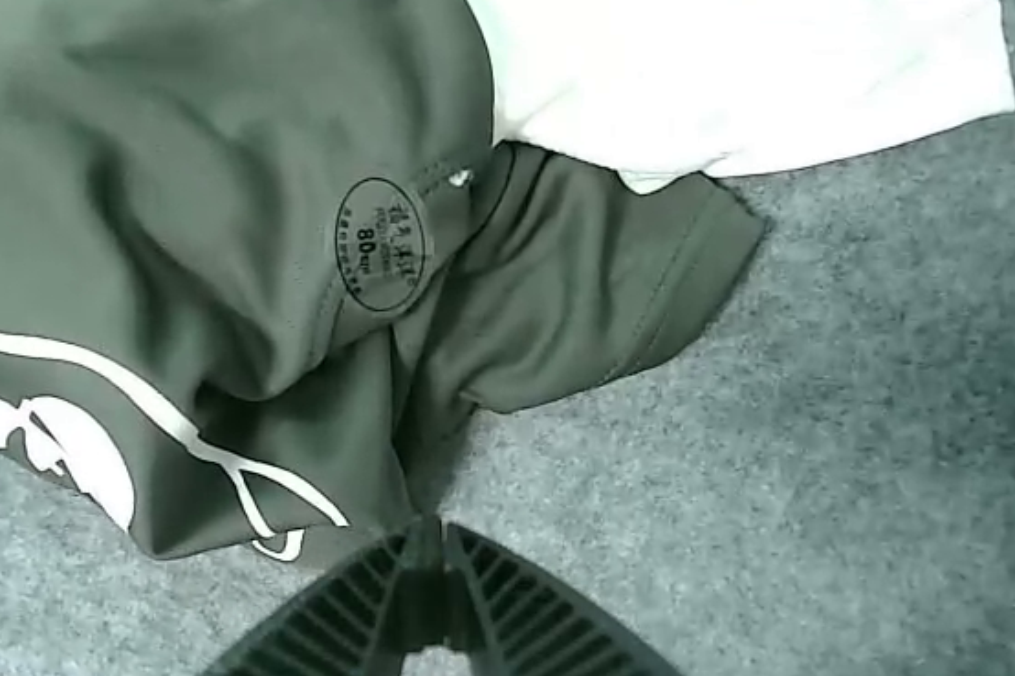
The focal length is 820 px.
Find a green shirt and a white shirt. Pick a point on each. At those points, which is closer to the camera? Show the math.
Green shirt: pixel (180, 237), depth ~ 19.3 cm
White shirt: pixel (713, 52), depth ~ 21.3 cm
Comparison: 19.3 < 21.3
Answer: green shirt
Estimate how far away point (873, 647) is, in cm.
23.3
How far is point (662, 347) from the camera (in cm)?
23.1
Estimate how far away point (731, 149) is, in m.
0.225
